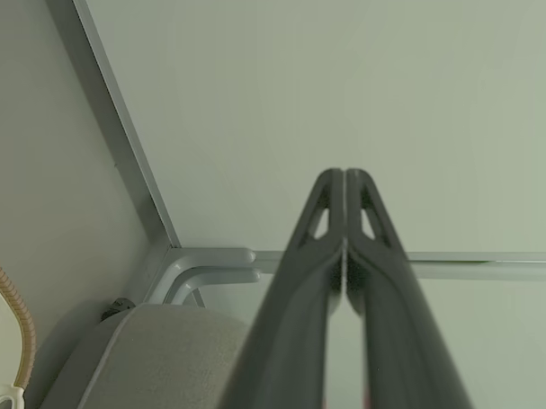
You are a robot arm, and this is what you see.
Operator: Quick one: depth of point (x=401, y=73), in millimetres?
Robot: Roughly 650 millimeters from the viewpoint.
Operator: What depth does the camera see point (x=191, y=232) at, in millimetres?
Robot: Around 952 millimeters.
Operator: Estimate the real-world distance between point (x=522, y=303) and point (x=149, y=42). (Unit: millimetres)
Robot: Roughly 834 millimeters in a straight line.
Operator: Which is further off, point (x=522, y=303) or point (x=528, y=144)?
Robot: Point (x=522, y=303) is more distant.
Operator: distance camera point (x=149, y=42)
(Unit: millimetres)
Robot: That's 717 millimeters.
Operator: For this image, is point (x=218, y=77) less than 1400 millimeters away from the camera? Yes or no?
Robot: yes
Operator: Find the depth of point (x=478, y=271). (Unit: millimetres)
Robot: It's 784 millimeters away.
